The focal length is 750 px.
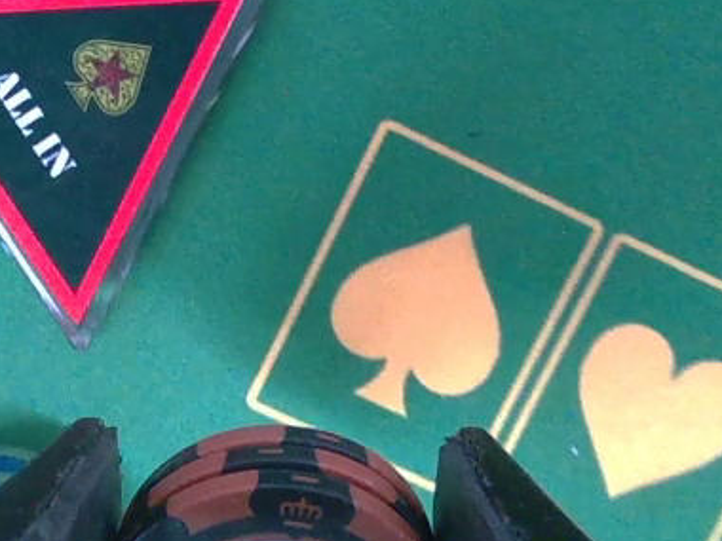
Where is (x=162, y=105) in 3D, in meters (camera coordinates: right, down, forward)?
(-0.031, -0.026, 0.113)

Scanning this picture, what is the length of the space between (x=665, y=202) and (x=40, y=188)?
0.346ft

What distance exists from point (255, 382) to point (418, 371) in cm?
2.9

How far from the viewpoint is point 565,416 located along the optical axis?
14.0 cm

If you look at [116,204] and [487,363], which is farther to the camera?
[487,363]

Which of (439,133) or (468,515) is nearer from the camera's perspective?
(468,515)

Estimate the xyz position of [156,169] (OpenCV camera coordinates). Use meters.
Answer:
(-0.033, -0.016, 0.116)

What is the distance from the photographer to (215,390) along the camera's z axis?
13.2 centimetres

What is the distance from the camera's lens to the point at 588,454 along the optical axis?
0.464ft

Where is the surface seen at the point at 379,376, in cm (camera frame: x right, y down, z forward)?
(0.3, 1.8, 13.5)

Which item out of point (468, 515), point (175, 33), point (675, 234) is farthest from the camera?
point (675, 234)

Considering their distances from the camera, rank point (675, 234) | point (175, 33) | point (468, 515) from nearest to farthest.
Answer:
point (468, 515) → point (175, 33) → point (675, 234)

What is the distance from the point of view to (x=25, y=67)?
4.31 inches

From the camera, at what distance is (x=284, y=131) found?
125 millimetres

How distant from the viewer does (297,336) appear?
0.132 m

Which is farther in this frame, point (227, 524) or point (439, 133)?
point (439, 133)

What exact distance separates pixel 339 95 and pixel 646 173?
0.180 ft

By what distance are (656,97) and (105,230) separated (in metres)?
0.095

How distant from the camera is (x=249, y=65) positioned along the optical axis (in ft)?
0.403

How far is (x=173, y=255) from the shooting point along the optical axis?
0.127 metres

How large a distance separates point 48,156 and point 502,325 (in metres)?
0.082

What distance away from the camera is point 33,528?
2.45 inches
